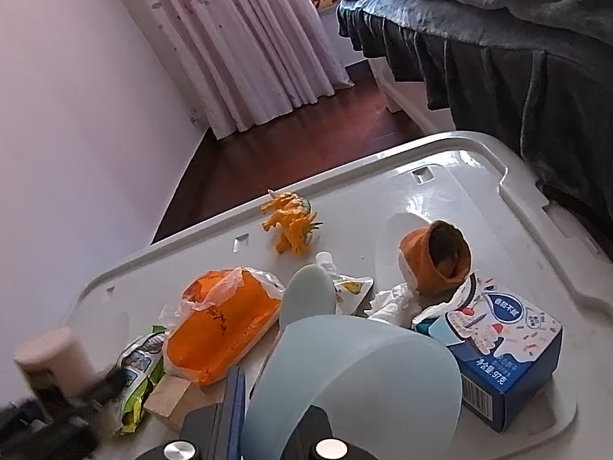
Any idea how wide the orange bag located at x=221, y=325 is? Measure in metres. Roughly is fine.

Maybe 0.08 m.

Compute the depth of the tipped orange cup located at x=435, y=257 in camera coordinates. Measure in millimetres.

257 mm from the camera.

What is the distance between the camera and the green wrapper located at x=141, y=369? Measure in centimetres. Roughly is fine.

That's 34 cm.

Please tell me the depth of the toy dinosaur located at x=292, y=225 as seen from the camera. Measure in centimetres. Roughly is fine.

38 cm.

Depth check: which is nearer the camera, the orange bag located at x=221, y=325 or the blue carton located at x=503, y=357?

The blue carton is nearer the lens.

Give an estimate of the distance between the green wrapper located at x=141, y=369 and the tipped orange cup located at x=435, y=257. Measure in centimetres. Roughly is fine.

Around 27 cm.

